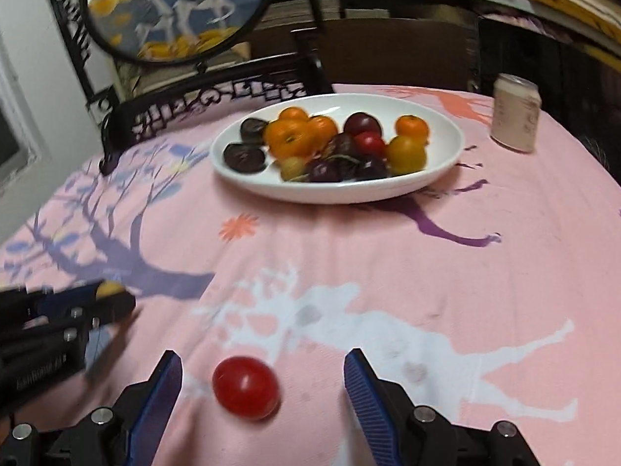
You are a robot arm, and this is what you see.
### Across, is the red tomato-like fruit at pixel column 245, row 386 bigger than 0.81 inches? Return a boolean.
true

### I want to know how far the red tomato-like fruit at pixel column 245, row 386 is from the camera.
4.9 inches

